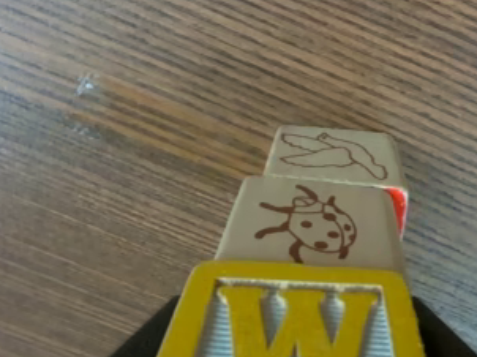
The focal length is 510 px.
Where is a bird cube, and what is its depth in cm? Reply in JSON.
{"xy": [327, 155], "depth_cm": 11.3}
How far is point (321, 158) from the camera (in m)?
0.111
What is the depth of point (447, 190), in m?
0.134
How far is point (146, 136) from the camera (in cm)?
13.4
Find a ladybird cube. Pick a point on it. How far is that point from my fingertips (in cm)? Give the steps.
Where the fingertips would meet: at (296, 320), depth: about 9.5 cm
Ladybird cube: at (307, 221), depth: about 8.7 cm
Forward = object depth - fingertip depth = 8.7 - 9.5 = -0.8 cm
Right of the fingertips: about 0.2 cm
Down from the fingertips: about -2.0 cm
Distance = sqrt(forward^2 + right^2 + down^2) = sqrt((-0.8)^2 + 0.2^2 + (-2.0)^2) = 2.2 cm
